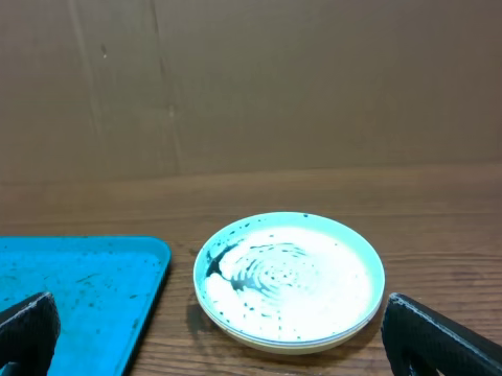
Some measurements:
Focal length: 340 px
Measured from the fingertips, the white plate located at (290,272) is 10.7 inches away.
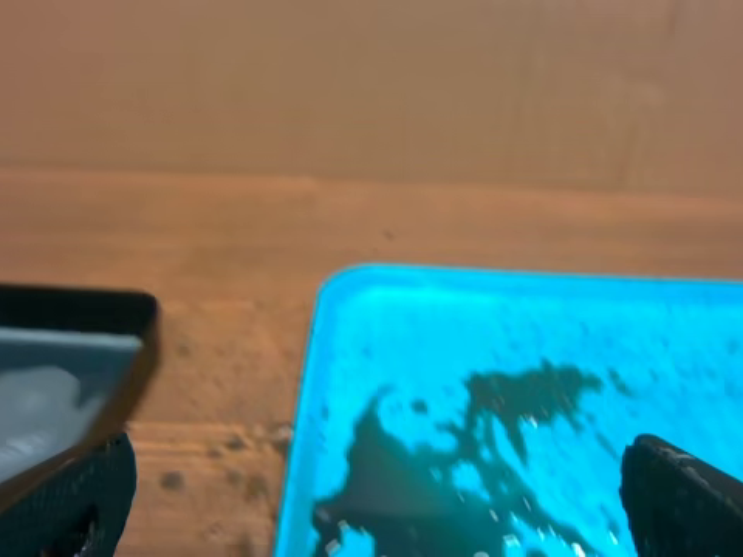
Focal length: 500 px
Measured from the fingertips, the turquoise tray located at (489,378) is 9.8 inches away.
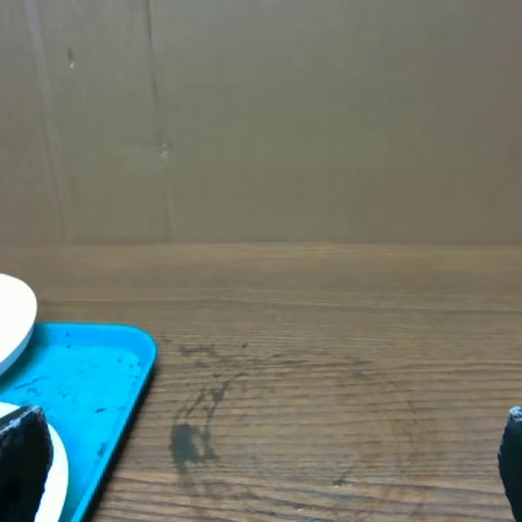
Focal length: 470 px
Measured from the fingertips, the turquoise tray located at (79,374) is 13.4 inches away.
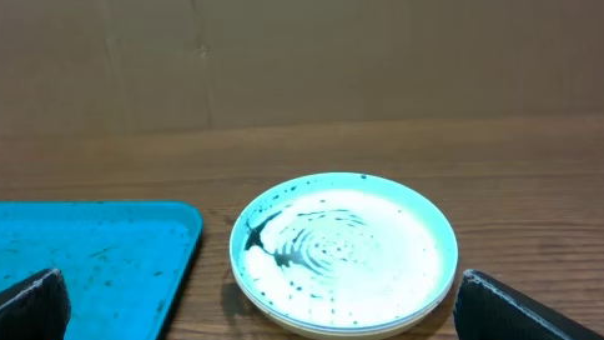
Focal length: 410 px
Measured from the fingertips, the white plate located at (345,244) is 10.7 inches away.
